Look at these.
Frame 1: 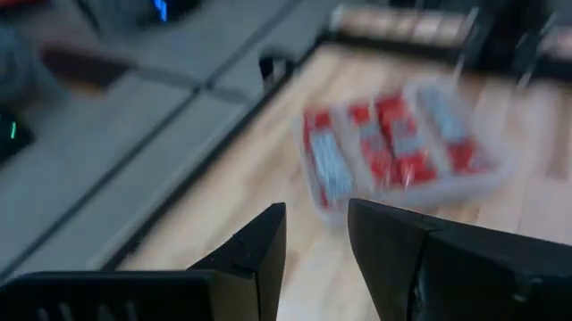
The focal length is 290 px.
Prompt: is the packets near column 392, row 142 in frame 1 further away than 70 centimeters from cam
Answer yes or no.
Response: No.

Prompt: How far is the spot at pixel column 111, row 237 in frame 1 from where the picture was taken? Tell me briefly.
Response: 142 centimeters from the camera.

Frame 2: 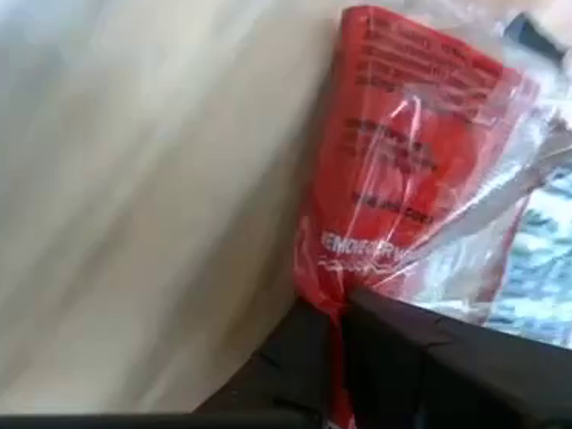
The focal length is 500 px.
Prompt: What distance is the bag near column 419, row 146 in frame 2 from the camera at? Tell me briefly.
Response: About 11 centimeters.

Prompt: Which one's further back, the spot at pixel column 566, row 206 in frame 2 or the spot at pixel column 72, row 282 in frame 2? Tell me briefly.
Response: The spot at pixel column 566, row 206 in frame 2.

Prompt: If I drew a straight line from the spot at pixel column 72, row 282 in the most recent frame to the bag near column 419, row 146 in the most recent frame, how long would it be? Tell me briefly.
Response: Roughly 8 centimeters.

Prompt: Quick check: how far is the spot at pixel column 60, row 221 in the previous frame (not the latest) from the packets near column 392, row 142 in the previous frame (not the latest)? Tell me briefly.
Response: About 178 centimeters, straight-line.

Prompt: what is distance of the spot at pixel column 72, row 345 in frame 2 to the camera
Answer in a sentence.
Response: It's roughly 10 centimeters from the lens.

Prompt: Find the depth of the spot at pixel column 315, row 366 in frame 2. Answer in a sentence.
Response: The camera is 7 centimeters from the spot at pixel column 315, row 366 in frame 2.

